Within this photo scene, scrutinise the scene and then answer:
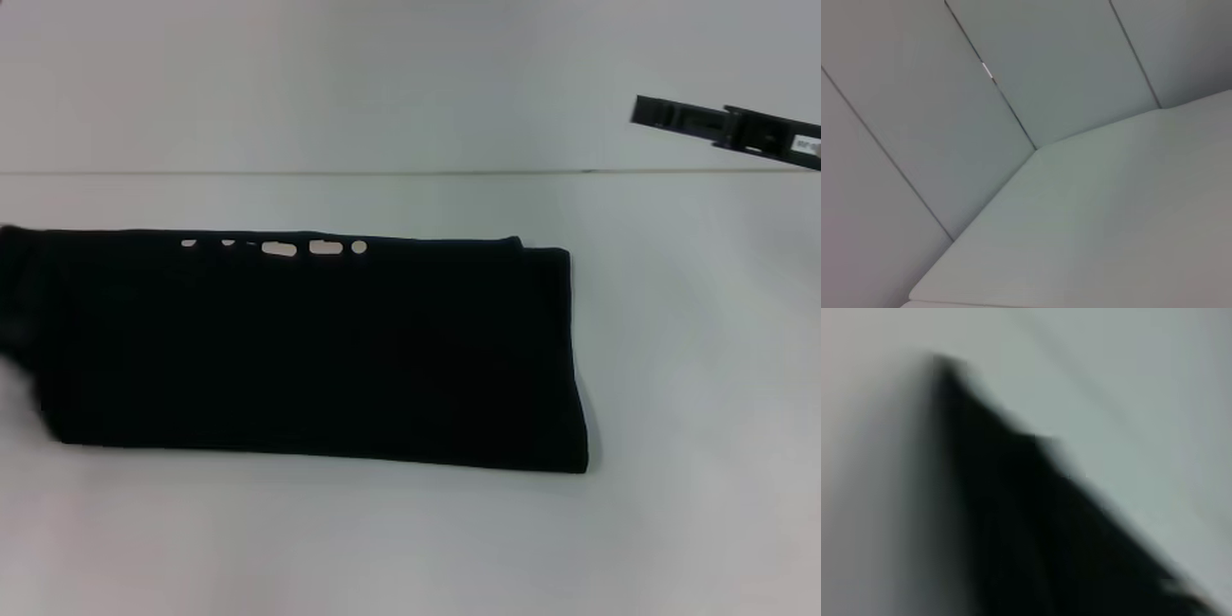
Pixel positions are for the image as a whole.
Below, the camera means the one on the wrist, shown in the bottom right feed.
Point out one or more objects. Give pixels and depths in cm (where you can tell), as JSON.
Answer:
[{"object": "white table", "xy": [822, 557], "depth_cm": 22.5}, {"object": "shirt", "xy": [1089, 610]}]

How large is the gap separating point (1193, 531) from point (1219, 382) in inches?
8.24

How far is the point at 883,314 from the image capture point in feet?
1.020

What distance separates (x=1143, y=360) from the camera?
0.501 m

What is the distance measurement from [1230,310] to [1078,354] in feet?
1.178

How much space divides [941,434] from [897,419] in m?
0.023

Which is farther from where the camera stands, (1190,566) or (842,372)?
(1190,566)

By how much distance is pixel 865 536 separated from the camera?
24.2cm

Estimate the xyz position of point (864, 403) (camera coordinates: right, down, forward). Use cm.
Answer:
(-6.9, -2.5, 27.8)

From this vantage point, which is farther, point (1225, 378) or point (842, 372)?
point (1225, 378)

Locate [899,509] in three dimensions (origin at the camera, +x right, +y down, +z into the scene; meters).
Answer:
(-0.052, 0.019, 0.261)

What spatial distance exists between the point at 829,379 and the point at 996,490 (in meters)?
0.082

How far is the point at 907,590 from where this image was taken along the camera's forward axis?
245 mm

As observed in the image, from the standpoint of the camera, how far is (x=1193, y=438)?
0.515 m

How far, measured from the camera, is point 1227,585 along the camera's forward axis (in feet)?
1.509

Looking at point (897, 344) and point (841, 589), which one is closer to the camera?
point (841, 589)

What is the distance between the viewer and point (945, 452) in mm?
298

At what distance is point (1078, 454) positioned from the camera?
0.384 m
